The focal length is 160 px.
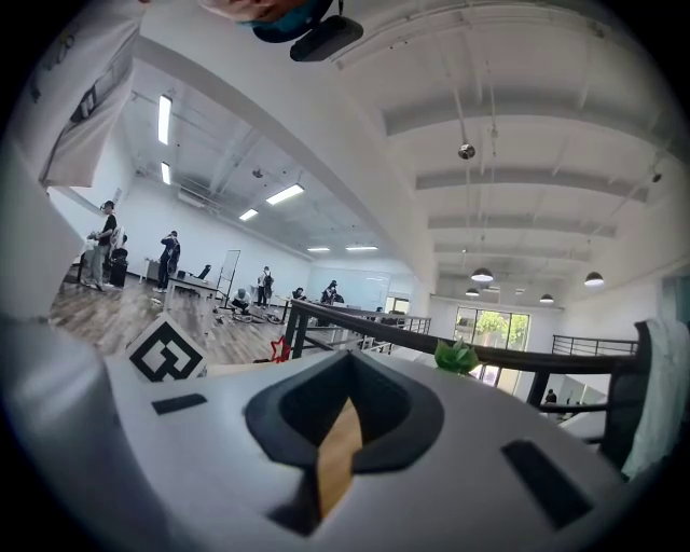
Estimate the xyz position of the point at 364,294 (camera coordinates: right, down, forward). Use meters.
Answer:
(0.630, 0.753, 5.442)

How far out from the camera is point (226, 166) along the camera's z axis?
3032 millimetres

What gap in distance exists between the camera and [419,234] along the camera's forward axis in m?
3.57

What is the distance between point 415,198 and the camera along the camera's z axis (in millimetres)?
3216

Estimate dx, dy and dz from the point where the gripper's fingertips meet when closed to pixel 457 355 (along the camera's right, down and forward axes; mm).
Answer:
(302, 166, 248)

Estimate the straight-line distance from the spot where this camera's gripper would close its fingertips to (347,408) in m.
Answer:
0.49

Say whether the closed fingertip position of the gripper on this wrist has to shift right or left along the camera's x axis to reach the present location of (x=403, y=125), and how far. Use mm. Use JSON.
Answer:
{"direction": "right", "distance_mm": 810}

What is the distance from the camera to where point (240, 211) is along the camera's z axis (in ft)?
16.51

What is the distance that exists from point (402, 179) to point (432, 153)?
0.69 metres

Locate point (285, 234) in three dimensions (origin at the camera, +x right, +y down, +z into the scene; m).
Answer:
(-2.362, -1.475, 5.988)

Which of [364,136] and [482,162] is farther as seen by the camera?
[482,162]

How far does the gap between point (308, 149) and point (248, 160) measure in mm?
3253

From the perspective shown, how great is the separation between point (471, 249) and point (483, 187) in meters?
2.67

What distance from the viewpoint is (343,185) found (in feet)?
4.59

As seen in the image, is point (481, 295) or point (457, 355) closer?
point (457, 355)

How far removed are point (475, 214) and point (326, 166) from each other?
3925 mm

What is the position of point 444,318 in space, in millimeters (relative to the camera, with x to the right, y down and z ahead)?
(3519, 1647, 5201)

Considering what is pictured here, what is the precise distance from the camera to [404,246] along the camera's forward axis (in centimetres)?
272.4

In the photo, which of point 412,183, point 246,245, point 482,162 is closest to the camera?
point 482,162

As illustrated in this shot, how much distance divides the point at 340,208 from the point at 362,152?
3052mm

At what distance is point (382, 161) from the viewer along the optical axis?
1937mm

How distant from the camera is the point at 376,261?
18.484ft

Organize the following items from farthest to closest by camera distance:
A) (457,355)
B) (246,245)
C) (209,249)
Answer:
(246,245), (209,249), (457,355)

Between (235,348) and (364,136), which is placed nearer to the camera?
(364,136)

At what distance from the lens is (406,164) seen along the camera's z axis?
8.424 ft

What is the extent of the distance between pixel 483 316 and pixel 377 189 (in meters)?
5.96

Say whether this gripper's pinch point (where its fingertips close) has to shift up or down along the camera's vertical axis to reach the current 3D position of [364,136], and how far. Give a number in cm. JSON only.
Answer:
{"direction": "up", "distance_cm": 165.2}
